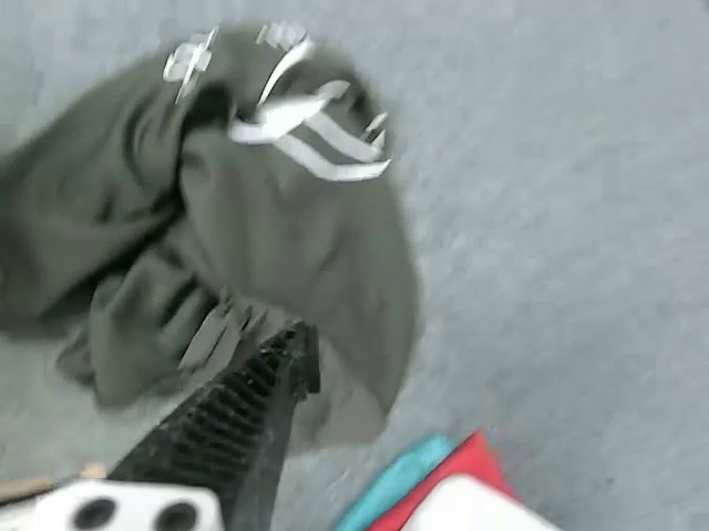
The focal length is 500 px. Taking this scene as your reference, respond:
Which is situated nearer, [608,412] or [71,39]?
[71,39]

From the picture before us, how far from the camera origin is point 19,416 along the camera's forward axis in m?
0.267

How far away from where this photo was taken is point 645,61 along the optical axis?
12.38 inches

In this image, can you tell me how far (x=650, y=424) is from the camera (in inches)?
14.07

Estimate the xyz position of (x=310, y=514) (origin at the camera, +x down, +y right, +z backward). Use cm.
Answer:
(15.4, -2.2, -30.4)

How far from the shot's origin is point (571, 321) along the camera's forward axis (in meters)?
0.330

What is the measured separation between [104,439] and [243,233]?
14.4 centimetres

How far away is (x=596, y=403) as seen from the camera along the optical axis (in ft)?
1.126

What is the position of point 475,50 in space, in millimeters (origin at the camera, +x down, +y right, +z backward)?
(-120, 73, -290)

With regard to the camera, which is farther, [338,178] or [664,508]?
[664,508]

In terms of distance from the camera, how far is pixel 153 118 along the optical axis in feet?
0.804

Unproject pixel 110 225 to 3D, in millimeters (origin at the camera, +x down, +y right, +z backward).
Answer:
(-16, -114, -242)

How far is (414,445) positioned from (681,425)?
0.686 ft

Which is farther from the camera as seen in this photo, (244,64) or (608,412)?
(608,412)

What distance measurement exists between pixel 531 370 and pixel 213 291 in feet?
0.688

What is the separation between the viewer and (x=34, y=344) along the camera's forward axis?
26.5cm

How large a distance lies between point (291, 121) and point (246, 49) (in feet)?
0.155

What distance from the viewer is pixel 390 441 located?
308 mm

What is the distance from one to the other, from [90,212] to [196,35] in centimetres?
10.8

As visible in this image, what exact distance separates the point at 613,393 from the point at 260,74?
306 millimetres

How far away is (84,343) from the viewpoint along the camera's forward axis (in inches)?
10.13
